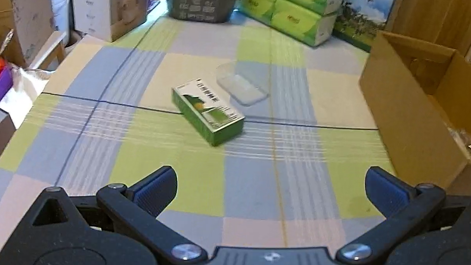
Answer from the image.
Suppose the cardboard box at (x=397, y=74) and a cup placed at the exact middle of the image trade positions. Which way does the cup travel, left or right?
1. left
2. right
2
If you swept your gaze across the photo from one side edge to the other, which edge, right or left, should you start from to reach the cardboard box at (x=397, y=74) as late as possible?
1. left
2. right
1
